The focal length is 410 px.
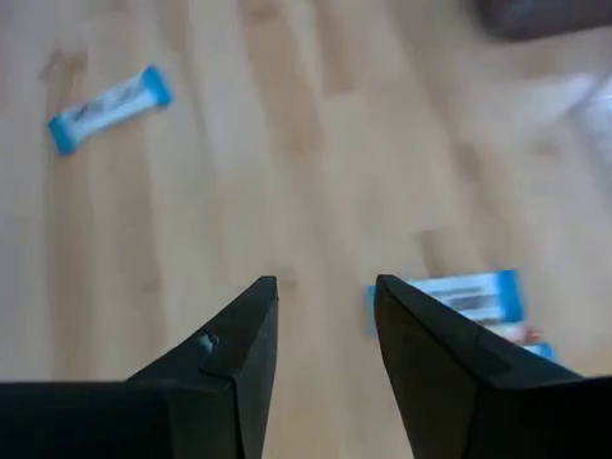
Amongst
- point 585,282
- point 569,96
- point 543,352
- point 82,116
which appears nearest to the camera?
point 543,352

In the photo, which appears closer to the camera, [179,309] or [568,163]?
[179,309]

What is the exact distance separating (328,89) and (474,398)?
30.8 cm

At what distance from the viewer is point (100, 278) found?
27.5 cm

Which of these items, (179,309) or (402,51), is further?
(402,51)

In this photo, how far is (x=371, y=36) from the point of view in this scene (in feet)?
1.181

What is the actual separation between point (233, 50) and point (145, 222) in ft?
0.548

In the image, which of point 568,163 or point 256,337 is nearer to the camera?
point 256,337

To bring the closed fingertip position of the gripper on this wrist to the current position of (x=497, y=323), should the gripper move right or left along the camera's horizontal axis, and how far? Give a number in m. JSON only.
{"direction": "right", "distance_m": 0.114}

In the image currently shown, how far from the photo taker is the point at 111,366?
0.255m

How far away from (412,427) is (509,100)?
1.069ft

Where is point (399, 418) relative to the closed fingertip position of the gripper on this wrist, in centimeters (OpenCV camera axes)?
(4.8, 9.6, 14.1)

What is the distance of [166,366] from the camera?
0.061 meters

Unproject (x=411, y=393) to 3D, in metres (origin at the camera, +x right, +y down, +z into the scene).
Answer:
(0.022, 0.034, 0.087)

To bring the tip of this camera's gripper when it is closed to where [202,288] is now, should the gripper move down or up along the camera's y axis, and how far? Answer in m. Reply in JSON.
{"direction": "down", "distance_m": 0.021}

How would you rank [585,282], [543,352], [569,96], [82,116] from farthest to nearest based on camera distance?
[569,96] → [82,116] → [585,282] → [543,352]

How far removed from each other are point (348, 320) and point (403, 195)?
100mm

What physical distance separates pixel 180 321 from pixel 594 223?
0.982ft

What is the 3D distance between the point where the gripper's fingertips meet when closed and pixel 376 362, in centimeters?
17.0

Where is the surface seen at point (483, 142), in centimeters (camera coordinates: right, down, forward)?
(13.8, -6.8, 32.4)

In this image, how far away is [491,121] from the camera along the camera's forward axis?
331 millimetres

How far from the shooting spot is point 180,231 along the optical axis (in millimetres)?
289

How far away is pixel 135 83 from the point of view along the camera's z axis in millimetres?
323

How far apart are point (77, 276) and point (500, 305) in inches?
11.01

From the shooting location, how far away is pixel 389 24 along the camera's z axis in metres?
0.366

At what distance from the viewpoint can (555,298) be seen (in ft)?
0.922

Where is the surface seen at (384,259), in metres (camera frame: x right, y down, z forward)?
(0.053, 0.020, 0.287)
